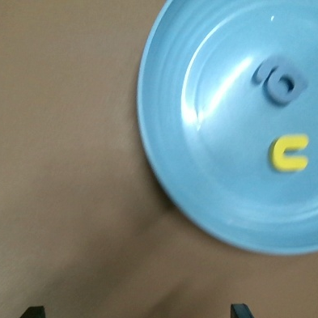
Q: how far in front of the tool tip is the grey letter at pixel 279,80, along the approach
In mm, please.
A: ~60 mm
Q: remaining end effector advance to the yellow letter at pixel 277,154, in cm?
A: ~5.7 cm
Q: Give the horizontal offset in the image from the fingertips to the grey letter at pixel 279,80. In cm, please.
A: 9.2 cm to the right
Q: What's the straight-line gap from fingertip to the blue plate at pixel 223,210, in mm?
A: ~89 mm
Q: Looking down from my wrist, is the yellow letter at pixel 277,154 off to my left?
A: nope
